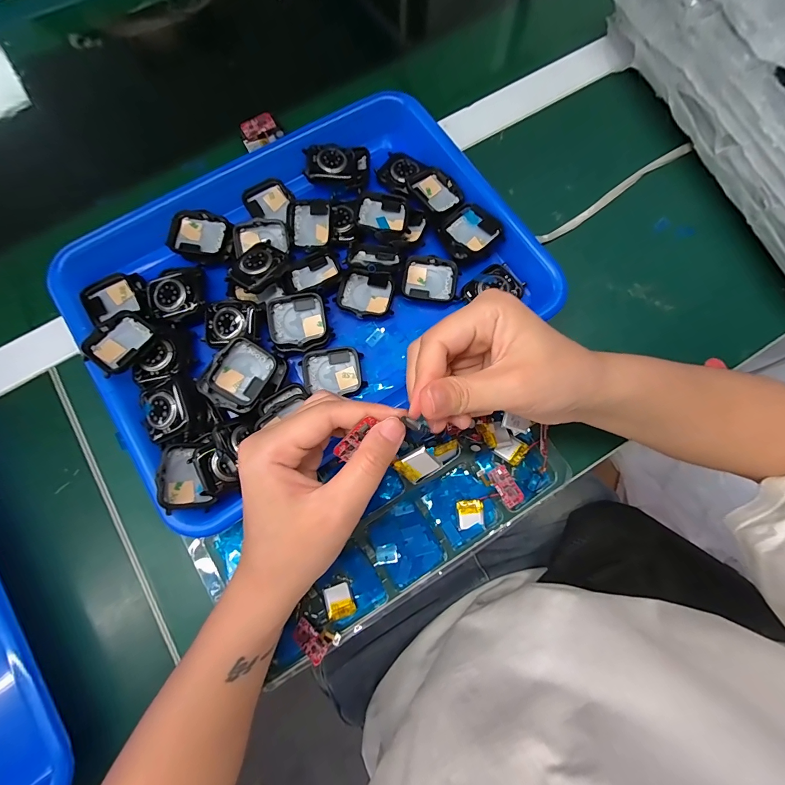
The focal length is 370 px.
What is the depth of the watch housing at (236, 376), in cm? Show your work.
Endpoints: (258, 344), (216, 406)
Actual size: about 5.3 cm
Apparent size = sqrt((258 - 216)^2 + (406 - 344)^2) = 75 px
Distance from the camera = focal length * actual size / apparent size = 370 * 5.3 / 75 = 26.1 cm
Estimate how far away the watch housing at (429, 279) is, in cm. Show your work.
Endpoints: (403, 278), (457, 278)
Actual size: about 4.3 cm
Apparent size = 457 - 403 = 54 px
Distance from the camera = focal length * actual size / apparent size = 370 * 4.3 / 54 = 29.5 cm
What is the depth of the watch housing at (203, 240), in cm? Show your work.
Endpoints: (167, 237), (232, 237)
Actual size: about 5.1 cm
Apparent size = 232 - 167 = 65 px
Distance from the camera = focal length * actual size / apparent size = 370 * 5.1 / 65 = 29.0 cm
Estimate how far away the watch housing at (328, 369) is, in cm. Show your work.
Endpoints: (302, 371), (361, 371)
Actual size: about 4.5 cm
Apparent size = 361 - 302 = 59 px
Distance from the camera = focal length * actual size / apparent size = 370 * 4.5 / 59 = 28.2 cm
